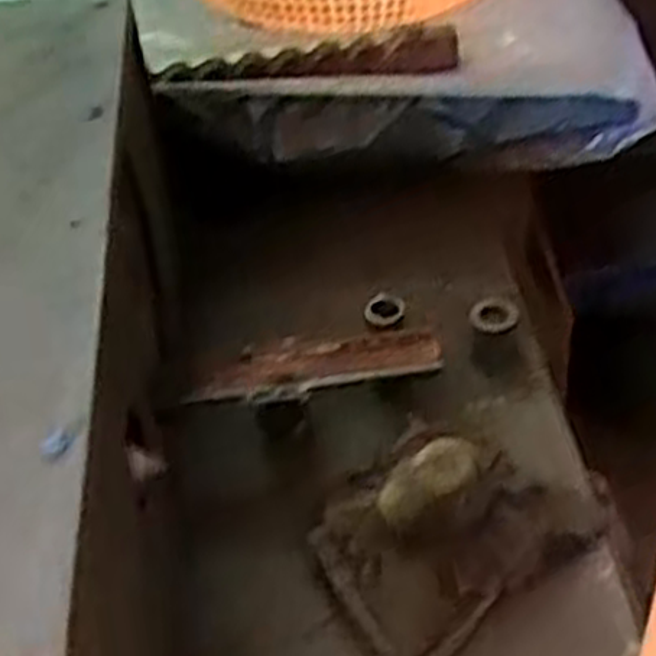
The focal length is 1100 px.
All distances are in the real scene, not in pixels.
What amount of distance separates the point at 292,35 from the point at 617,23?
0.271 meters

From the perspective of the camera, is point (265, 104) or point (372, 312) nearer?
point (372, 312)

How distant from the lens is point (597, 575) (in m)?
0.648

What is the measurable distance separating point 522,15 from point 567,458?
392mm

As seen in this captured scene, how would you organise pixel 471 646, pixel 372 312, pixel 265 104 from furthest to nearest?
pixel 265 104 > pixel 372 312 > pixel 471 646

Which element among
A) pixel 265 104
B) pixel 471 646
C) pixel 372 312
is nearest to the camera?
pixel 471 646

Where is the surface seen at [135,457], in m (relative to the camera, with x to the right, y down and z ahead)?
(-0.103, 0.069, 0.588)

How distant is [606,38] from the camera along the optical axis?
0.904 m

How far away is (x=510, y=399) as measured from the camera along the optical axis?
74.3 centimetres

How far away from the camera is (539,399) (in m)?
0.729

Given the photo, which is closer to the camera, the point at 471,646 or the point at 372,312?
the point at 471,646

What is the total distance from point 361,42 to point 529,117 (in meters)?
0.147

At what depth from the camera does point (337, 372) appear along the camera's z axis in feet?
2.319

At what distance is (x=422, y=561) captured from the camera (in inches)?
24.79

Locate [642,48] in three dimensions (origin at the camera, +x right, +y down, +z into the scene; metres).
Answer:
(0.245, -0.218, 0.849)

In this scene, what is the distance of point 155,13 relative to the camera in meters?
0.878

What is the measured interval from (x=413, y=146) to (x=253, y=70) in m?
0.150

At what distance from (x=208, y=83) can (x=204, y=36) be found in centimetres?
11.1

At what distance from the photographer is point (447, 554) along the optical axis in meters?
0.631

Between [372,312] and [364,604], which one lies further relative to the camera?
[372,312]

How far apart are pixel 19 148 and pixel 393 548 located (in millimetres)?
316

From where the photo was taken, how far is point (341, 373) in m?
0.706

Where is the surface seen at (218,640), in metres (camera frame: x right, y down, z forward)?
(-0.065, 0.186, 0.660)
